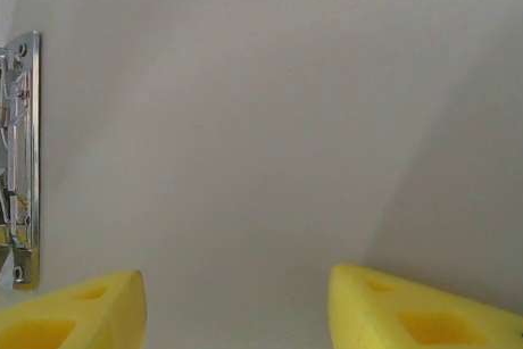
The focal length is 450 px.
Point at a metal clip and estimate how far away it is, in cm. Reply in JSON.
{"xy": [7, 72], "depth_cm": 18.4}
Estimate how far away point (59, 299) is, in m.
0.076
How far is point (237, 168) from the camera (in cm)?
11.5
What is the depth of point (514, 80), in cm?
8.0
